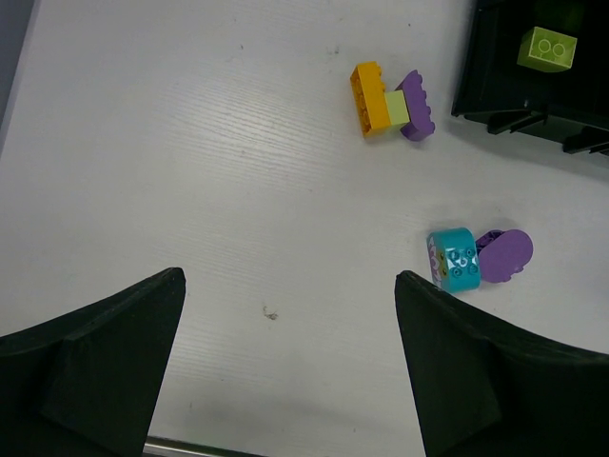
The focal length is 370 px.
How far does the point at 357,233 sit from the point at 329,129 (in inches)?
4.27

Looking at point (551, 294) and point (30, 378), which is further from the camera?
point (551, 294)

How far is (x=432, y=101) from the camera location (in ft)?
1.267

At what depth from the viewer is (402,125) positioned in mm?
356

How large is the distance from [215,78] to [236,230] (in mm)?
152

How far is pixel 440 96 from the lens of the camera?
38.7 centimetres

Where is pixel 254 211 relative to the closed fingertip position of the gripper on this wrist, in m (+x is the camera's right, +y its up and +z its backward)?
(-0.040, 0.039, -0.219)

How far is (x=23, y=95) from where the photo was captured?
1.148ft

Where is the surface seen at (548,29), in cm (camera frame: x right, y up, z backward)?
(25.0, 20.6, -37.2)

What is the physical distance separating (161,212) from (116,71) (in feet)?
0.471

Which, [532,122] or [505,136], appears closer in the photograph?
[532,122]

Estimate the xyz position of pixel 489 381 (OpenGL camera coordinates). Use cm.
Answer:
(3.8, -2.9, -7.4)

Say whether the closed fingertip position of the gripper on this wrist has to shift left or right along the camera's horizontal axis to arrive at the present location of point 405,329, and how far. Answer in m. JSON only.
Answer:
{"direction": "right", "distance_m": 0.043}

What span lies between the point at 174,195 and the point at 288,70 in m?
0.169

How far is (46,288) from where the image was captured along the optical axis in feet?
1.147

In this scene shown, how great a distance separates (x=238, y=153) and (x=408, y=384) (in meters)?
0.291

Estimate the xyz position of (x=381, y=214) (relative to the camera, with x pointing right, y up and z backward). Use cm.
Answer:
(8.2, 2.0, -38.0)

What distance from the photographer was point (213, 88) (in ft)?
1.200

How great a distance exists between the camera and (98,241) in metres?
0.355

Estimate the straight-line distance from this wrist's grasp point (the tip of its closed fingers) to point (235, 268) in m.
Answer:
0.225

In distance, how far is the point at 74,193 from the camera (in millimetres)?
353

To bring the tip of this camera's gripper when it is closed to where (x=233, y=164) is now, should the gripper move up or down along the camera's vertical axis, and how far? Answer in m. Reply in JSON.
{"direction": "up", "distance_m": 0.086}

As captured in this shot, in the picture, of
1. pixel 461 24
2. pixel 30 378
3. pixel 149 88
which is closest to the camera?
pixel 30 378

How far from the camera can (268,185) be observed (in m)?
0.370

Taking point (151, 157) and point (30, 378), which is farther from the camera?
point (151, 157)

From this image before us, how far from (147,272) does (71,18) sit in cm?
25.6

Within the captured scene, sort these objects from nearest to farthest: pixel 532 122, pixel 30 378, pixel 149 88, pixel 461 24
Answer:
pixel 30 378 < pixel 532 122 < pixel 149 88 < pixel 461 24
